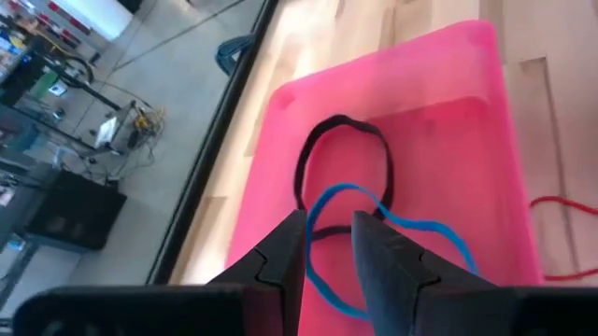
How far should the hand move laterally to line up with the pink bin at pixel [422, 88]? A rough figure will do. Answer: 95mm right
By how much should the gripper move forward to bring its tips level with the pink bin? A rough figure will do. Answer: 176mm
